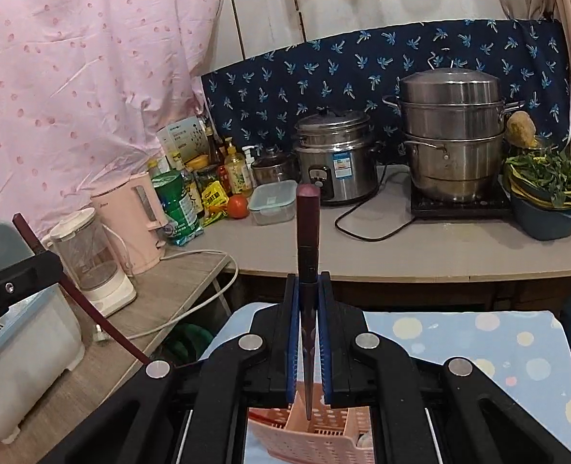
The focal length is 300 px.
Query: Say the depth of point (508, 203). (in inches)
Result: Roughly 24.2 inches
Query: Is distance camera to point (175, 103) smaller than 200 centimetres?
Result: Yep
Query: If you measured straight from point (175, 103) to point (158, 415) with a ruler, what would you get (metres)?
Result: Roughly 1.216 metres
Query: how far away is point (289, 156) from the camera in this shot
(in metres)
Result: Roughly 1.103 metres
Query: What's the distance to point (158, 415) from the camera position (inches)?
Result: Roughly 2.2 inches
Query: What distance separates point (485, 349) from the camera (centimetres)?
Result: Roughly 39.1 centimetres
